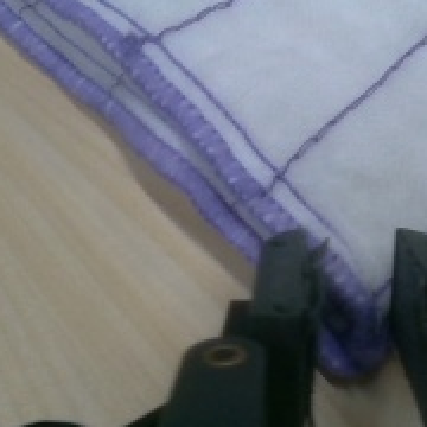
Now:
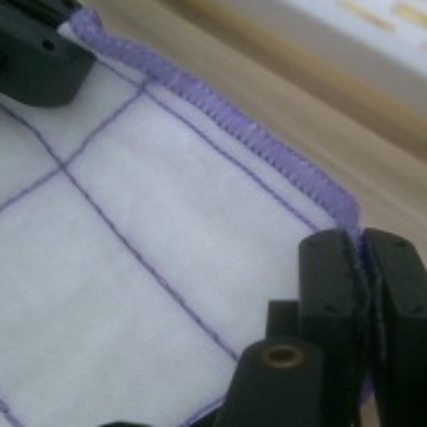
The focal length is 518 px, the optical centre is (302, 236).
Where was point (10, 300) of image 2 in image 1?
out of view
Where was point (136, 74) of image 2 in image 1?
out of view
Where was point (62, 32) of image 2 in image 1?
out of view
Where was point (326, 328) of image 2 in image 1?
on the gripper
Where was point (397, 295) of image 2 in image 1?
on the gripper
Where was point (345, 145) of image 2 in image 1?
out of view
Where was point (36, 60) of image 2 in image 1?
out of view
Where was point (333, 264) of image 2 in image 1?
on the gripper
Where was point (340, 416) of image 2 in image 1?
on the gripper
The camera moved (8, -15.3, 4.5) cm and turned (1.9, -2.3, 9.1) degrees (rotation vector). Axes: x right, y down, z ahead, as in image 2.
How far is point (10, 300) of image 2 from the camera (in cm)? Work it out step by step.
Same point in image 1: out of view, so can't triangulate
Depth by eye: about 12.4 cm
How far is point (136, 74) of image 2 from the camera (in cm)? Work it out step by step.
Same point in image 1: out of view, so can't triangulate
Depth by eye: about 14.9 cm
